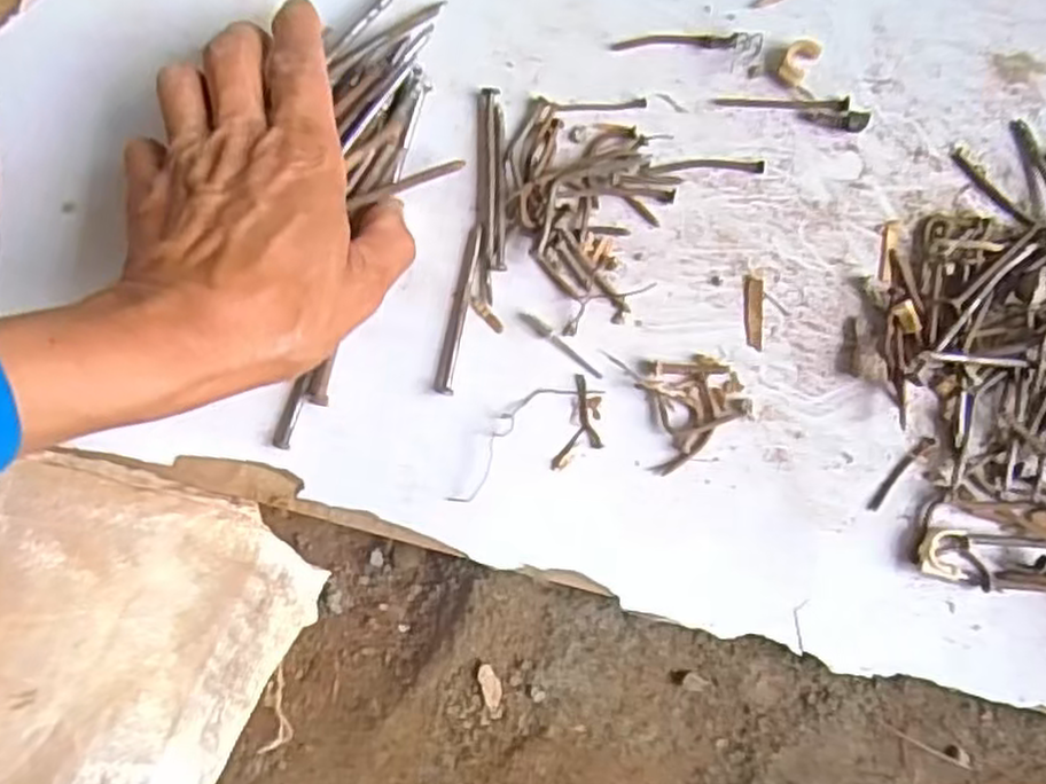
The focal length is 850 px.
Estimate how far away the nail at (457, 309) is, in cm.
36.8
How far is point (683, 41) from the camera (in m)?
0.36
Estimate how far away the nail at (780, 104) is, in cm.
35.8
